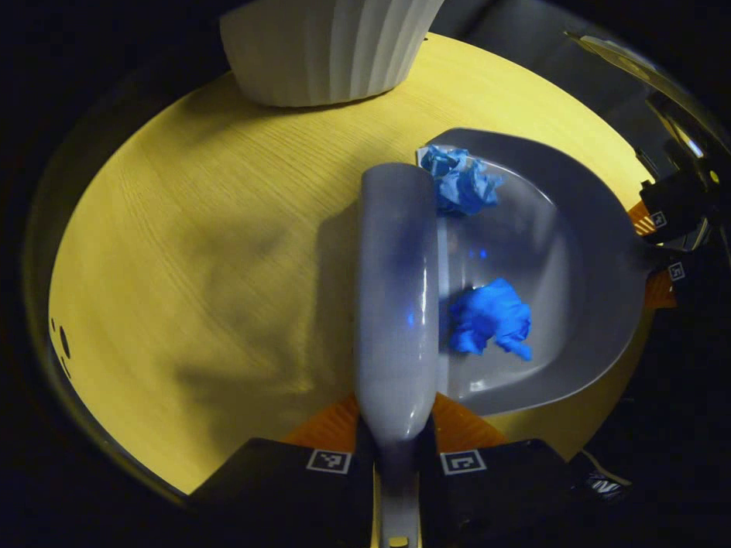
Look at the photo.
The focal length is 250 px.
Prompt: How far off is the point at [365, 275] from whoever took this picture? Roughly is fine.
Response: Depth: 12 centimeters.

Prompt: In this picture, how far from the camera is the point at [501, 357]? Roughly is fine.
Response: The point at [501, 357] sits about 15 centimeters away.

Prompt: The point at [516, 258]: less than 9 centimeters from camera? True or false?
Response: false

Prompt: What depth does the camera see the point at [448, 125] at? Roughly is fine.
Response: It's about 19 centimeters away.

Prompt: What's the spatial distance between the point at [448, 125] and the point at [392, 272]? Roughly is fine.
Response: That's roughly 20 centimeters.

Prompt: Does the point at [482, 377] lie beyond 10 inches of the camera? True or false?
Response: false

